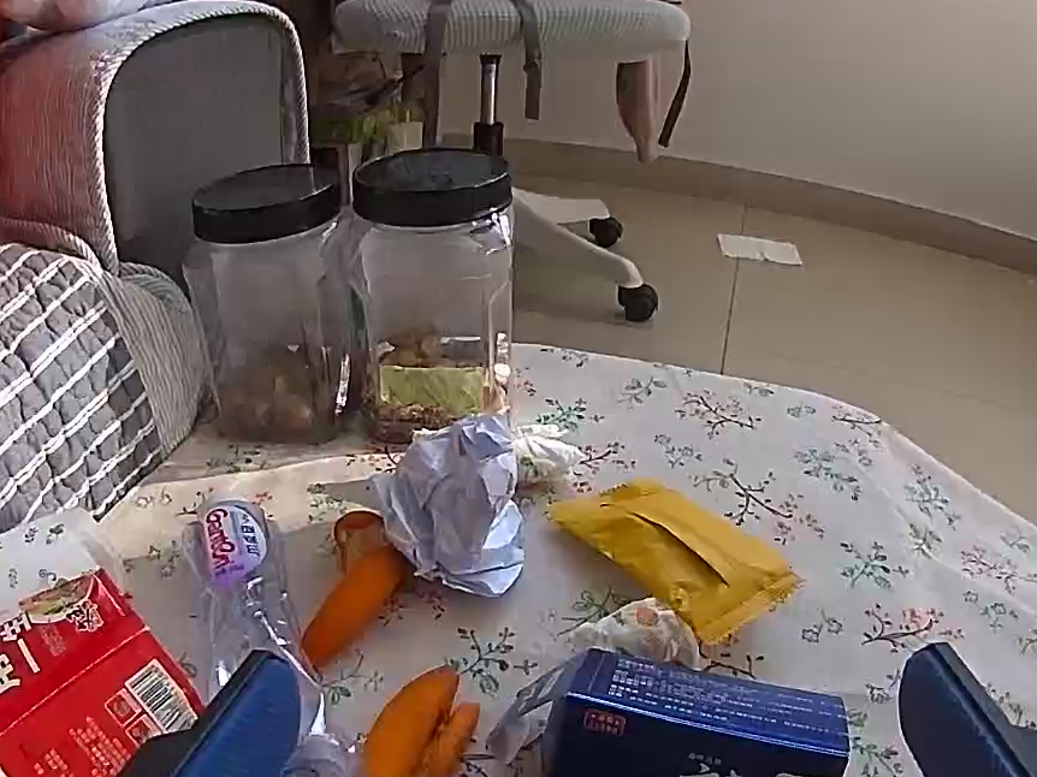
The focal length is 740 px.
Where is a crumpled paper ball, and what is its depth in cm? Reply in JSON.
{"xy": [460, 499], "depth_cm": 33.6}
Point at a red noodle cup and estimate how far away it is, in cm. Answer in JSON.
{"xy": [63, 692], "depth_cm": 19.5}
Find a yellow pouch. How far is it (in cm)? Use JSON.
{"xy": [676, 547], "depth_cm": 34.6}
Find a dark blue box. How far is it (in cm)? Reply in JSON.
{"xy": [700, 752], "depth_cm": 23.9}
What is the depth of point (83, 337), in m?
0.34
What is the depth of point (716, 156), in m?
1.70
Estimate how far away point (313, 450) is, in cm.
43.3
